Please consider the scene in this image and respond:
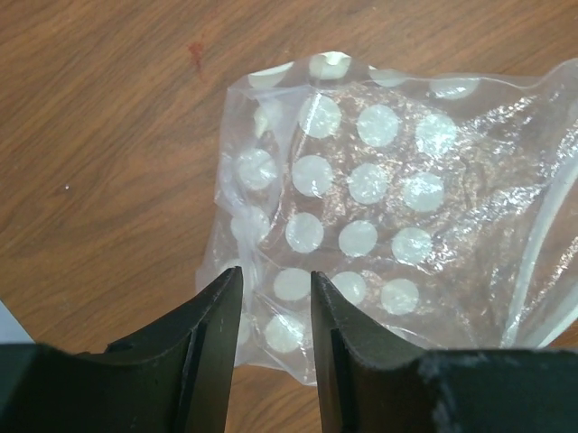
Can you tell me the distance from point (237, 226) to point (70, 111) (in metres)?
0.144

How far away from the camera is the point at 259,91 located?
24.6cm

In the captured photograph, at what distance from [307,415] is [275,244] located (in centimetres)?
15.3

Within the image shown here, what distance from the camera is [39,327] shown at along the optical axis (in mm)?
279

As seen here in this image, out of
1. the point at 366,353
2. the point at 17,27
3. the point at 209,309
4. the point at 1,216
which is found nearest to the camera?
the point at 366,353

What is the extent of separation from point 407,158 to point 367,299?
11.1 cm

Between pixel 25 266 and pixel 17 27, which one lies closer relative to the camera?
pixel 17 27

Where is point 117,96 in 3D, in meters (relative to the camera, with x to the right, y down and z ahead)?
(-0.125, -0.087, 0.246)

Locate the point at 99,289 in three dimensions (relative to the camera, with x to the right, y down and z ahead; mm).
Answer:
(-152, 54, 273)

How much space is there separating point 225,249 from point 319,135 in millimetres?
109

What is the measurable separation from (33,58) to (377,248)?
27.9 cm

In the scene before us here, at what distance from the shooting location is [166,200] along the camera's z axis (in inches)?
10.23

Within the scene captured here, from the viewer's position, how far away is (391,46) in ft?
0.787

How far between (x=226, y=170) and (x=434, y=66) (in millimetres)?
164

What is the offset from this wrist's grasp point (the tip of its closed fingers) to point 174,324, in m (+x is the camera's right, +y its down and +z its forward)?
(-0.022, 0.002, -0.060)

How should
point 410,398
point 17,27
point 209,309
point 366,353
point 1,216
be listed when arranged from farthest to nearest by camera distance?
point 1,216 → point 17,27 → point 209,309 → point 366,353 → point 410,398

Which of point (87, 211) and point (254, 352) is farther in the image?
point (254, 352)

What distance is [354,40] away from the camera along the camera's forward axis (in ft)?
0.785

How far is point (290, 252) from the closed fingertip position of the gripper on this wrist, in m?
0.119

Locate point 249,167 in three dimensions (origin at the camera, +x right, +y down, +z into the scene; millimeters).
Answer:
(-33, -38, 256)

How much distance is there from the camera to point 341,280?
27.2 cm

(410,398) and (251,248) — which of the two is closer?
(410,398)

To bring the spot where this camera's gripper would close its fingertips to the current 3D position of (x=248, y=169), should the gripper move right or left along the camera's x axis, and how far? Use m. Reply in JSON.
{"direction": "left", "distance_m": 0.025}

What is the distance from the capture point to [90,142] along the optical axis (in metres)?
0.252

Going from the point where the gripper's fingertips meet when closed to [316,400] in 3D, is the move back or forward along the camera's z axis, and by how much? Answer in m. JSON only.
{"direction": "back", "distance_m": 0.052}

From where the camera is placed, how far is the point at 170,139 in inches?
9.90

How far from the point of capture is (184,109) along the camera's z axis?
0.812ft
